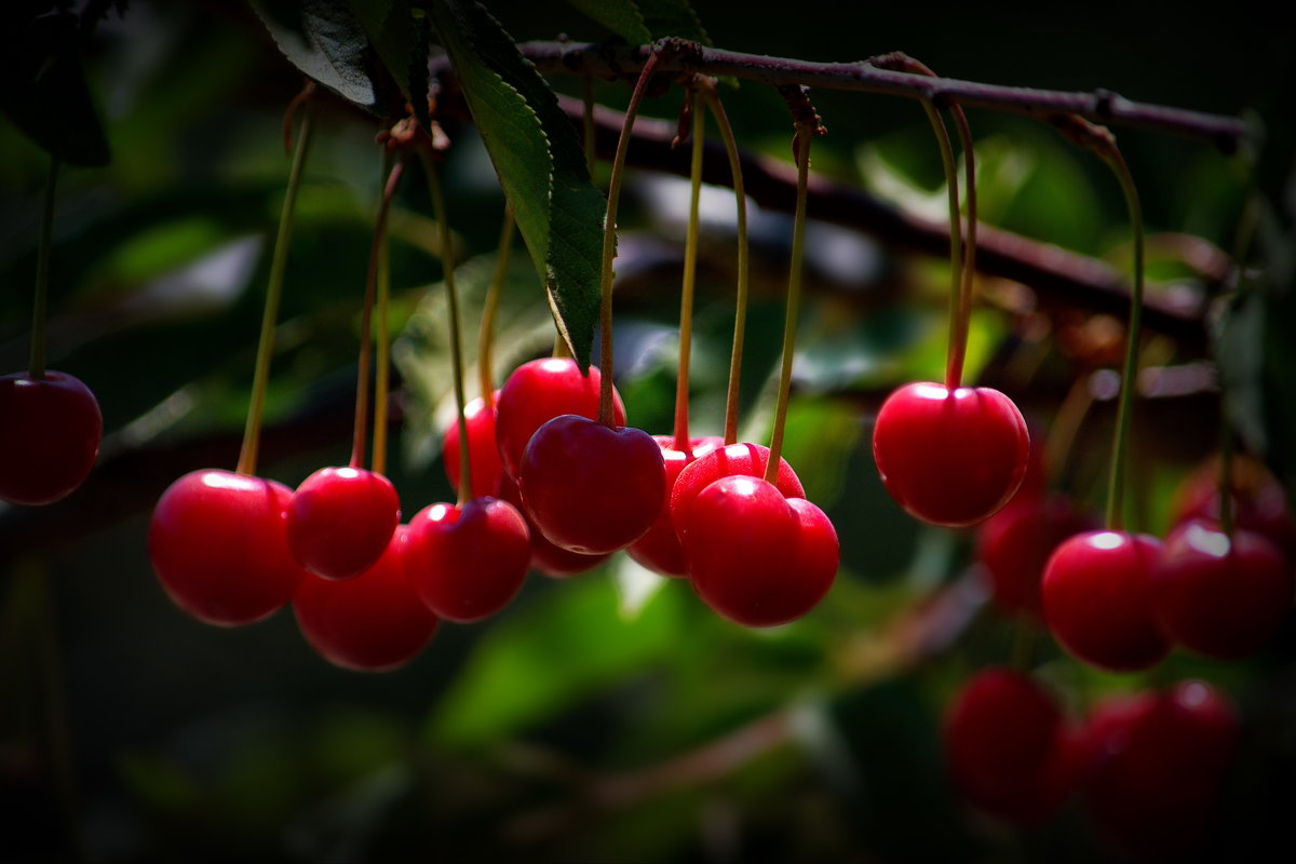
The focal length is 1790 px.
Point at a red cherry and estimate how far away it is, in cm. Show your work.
Location: (950, 450)
Opposite edges: (874, 434), (1025, 469)
Size in the image = sqrt((1025 - 874)**2 + (469 - 434)**2) = 155 px
Actual size ~ 1.9 cm
Distance = focal length * actual size / size in the image = 1790 * 1.9 / 155 = 21.9 cm
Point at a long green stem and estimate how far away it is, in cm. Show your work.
Location: (1132, 349)
Opposite edges: (1120, 154), (1120, 527)
Size in the image = 527 - 154 = 373 px
Actual size ~ 5.1 cm
Distance = focal length * actual size / size in the image = 1790 * 5.1 / 373 = 24.5 cm
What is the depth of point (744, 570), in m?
0.209
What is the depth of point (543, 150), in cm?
20.3
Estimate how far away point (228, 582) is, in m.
0.227
